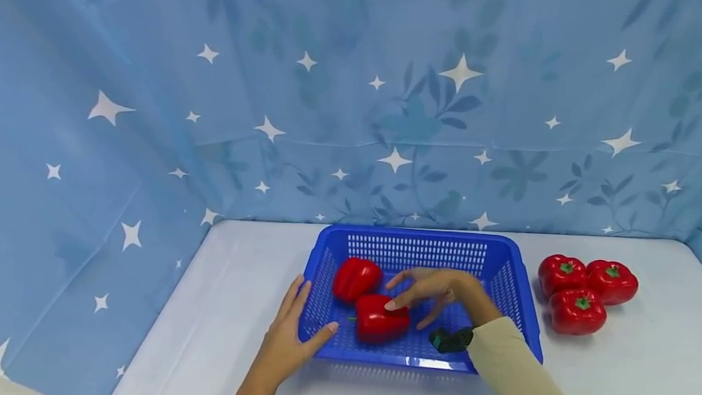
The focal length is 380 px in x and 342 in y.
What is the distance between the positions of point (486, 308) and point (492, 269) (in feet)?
0.687

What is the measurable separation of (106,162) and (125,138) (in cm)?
5.3

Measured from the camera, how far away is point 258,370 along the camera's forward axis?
48.1 cm

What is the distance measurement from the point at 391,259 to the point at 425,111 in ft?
0.956

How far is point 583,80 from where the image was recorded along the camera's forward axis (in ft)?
1.773

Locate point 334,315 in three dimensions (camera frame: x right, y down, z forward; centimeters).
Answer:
(-2.7, 22.4, 65.5)

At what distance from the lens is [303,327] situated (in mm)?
563

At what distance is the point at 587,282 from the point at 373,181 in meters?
0.421

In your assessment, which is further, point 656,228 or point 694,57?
point 656,228

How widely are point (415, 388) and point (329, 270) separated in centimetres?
25.1

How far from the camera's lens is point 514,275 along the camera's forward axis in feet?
1.962

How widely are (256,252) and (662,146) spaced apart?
2.525 ft

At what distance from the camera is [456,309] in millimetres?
564

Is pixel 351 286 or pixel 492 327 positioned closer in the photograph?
pixel 492 327

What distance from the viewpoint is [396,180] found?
29.38 inches

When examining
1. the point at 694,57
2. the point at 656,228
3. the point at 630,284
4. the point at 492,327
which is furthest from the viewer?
the point at 656,228

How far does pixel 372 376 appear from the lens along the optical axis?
58.3 cm

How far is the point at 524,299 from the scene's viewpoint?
548 mm

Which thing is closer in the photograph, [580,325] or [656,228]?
[580,325]

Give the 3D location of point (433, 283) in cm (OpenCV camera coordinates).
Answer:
(11.9, 13.8, 54.4)

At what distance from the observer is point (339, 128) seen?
0.666m

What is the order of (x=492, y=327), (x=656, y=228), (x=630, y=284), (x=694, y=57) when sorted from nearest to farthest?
(x=492, y=327), (x=694, y=57), (x=630, y=284), (x=656, y=228)

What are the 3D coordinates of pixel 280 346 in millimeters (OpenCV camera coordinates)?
(-90, 214, 501)
